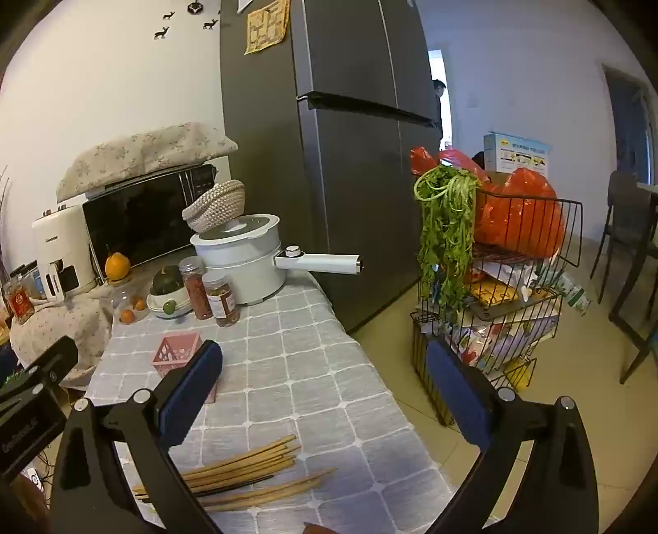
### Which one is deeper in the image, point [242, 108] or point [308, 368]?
Point [242, 108].

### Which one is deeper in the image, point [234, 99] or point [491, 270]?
Point [234, 99].

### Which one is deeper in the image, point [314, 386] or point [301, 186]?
Point [301, 186].

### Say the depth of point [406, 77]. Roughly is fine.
78 cm.

